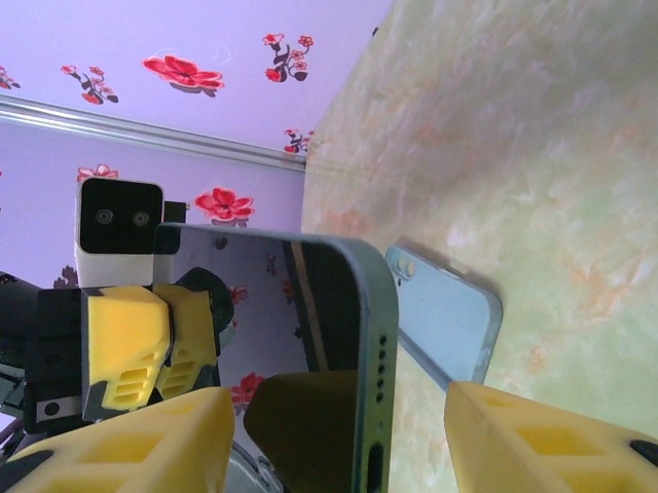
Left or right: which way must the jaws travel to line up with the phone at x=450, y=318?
Right.
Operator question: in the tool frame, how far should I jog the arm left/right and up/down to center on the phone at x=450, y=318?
Move 8.1 centimeters right and 9.1 centimeters down.
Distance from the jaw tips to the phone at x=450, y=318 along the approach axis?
16.4 centimeters along the approach axis.
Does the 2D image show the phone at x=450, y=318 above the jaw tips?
Yes.
